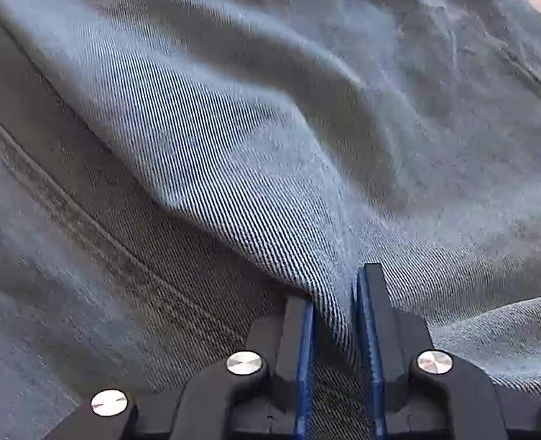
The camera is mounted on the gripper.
The surface at (92, 149) lies at roughly 135 millimetres from the camera.
Of the surface at (189, 318) and the surface at (199, 389), the one farther from the camera is the surface at (189, 318).
The surface at (169, 62) lies at roughly 135 millimetres from the camera.
In this image, the depth of the surface at (24, 135) is roughly 137 millimetres.
The range from the camera to the surface at (274, 43) is 143 millimetres.
The surface at (169, 62) lies at a distance from the surface at (189, 318) of about 80 millimetres.
The 3D distance between the surface at (199, 389) and the surface at (24, 135) comes to 113 millimetres.
In camera coordinates, the surface at (320, 3) has a depth of 159 millimetres.
